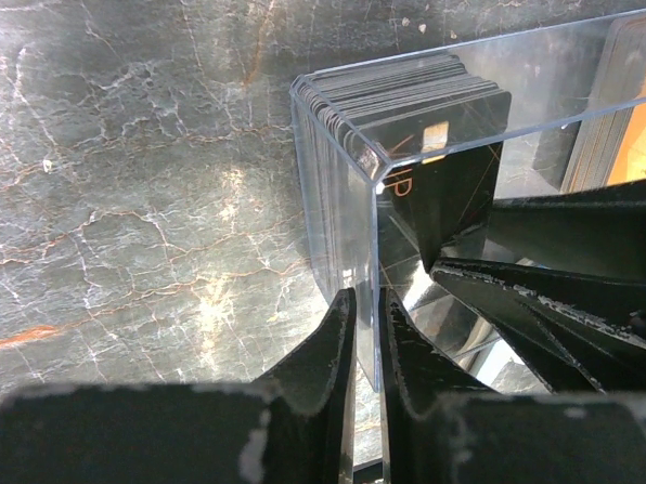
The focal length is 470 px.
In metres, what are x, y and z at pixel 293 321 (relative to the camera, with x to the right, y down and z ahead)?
(-0.013, 0.036, 0.218)

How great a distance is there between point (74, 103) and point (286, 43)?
6.0 cm

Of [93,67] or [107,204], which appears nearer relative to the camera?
[93,67]

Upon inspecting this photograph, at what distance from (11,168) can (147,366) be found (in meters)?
0.097

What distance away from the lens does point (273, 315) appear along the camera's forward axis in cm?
21.1

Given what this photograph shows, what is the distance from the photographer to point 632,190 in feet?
0.444

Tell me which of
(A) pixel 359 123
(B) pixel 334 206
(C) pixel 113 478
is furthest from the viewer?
(B) pixel 334 206

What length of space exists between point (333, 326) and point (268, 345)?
12.0 cm

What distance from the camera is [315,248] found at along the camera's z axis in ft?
0.619

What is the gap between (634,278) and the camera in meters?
0.146

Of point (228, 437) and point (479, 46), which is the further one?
point (479, 46)

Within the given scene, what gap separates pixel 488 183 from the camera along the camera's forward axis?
0.153 m

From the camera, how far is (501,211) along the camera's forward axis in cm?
16.3

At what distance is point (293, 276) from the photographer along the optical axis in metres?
0.202

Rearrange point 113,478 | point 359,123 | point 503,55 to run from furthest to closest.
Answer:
point 503,55
point 359,123
point 113,478

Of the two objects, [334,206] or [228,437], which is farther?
[334,206]

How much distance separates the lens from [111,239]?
0.526ft

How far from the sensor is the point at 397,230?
0.149m

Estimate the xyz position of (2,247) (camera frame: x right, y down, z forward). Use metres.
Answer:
(-0.094, 0.002, 0.149)

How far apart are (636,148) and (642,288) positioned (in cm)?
11.7

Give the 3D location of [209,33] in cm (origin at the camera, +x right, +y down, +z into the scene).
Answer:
(-3.1, -5.8, 13.3)

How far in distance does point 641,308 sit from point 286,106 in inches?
4.66

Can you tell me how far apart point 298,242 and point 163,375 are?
8.2cm
